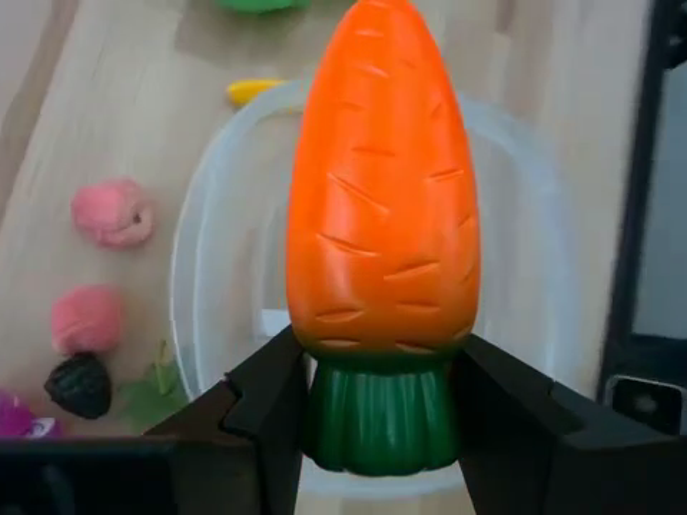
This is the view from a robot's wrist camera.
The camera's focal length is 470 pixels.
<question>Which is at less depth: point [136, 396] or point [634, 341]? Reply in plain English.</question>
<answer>From the camera's viewpoint, the closer of point [136, 396] and point [634, 341] is point [136, 396].</answer>
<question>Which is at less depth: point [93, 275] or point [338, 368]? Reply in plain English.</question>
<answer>From the camera's viewpoint, the closer of point [93, 275] and point [338, 368] is point [338, 368].</answer>
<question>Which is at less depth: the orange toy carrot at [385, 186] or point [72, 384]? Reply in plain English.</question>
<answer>From the camera's viewpoint, the closer of the orange toy carrot at [385, 186] and point [72, 384] is the orange toy carrot at [385, 186].</answer>
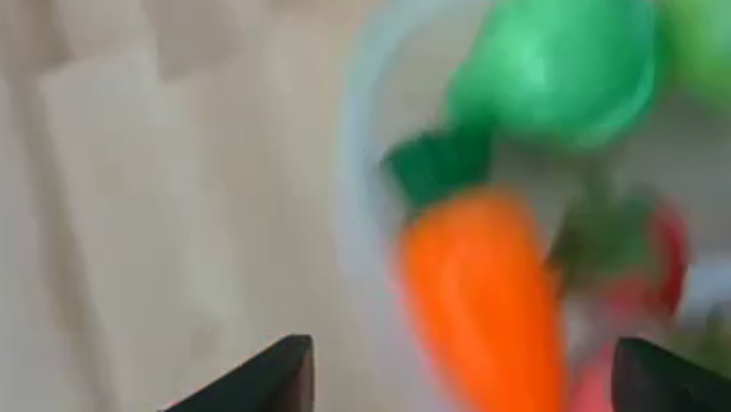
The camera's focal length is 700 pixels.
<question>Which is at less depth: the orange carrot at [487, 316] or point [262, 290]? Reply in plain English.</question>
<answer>From the camera's viewpoint, the closer of the orange carrot at [487, 316] and point [262, 290] is the orange carrot at [487, 316].</answer>
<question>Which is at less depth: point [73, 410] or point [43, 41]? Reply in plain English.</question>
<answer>From the camera's viewpoint, the closer of point [73, 410] and point [43, 41] is point [73, 410].</answer>
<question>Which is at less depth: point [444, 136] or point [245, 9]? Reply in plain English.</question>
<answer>From the camera's viewpoint, the closer of point [444, 136] and point [245, 9] is point [444, 136].</answer>
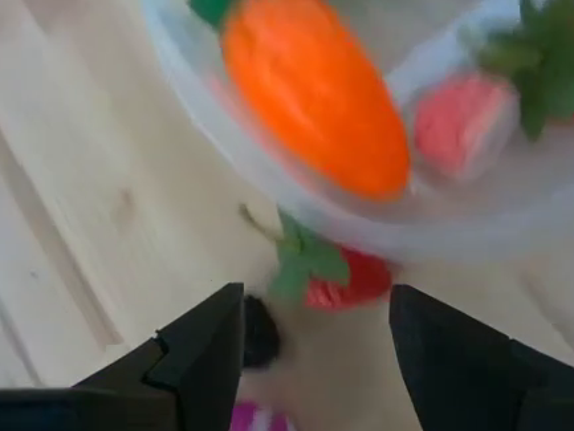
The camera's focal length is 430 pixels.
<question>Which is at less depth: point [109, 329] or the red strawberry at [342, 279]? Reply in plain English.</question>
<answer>From the camera's viewpoint, the closer of point [109, 329] and the red strawberry at [342, 279] is the red strawberry at [342, 279].</answer>
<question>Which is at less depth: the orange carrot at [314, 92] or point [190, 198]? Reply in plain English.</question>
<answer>From the camera's viewpoint, the closer of the orange carrot at [314, 92] and point [190, 198] is the orange carrot at [314, 92].</answer>
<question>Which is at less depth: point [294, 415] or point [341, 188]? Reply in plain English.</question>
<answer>From the camera's viewpoint, the closer of point [294, 415] and point [341, 188] is point [341, 188].</answer>
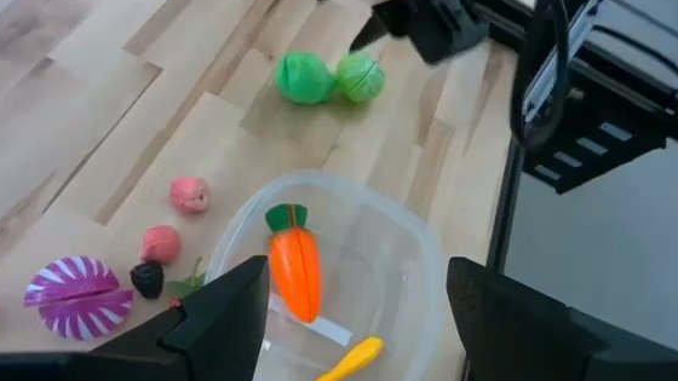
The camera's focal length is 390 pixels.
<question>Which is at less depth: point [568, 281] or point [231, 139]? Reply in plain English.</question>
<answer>From the camera's viewpoint, the closer of point [568, 281] and point [231, 139] is point [231, 139].</answer>
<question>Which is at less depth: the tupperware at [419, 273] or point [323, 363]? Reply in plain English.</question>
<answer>From the camera's viewpoint, the closer of the tupperware at [419, 273] and point [323, 363] is point [323, 363].</answer>
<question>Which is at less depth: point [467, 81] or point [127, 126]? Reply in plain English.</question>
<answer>From the camera's viewpoint, the closer of point [467, 81] and point [127, 126] is point [127, 126].</answer>
